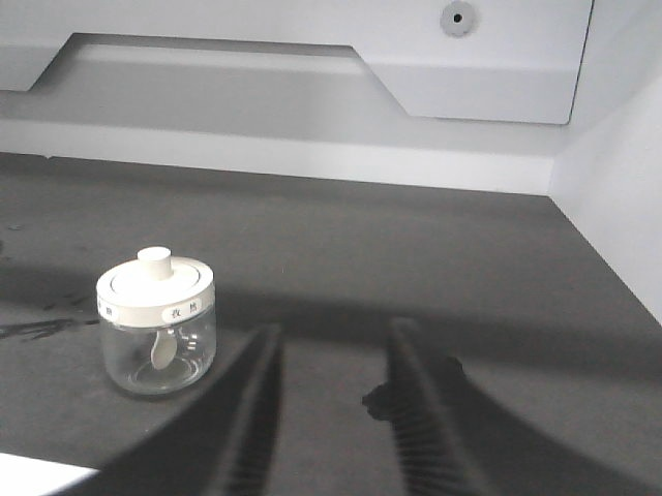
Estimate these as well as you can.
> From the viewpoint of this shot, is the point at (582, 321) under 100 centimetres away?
Yes
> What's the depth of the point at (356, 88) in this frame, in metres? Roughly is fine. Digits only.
0.90
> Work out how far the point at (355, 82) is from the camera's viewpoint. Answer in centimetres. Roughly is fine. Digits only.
90
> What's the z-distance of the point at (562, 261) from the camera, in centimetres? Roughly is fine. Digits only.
64
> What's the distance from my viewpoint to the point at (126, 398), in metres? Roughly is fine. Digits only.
0.37
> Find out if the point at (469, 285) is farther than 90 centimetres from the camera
No
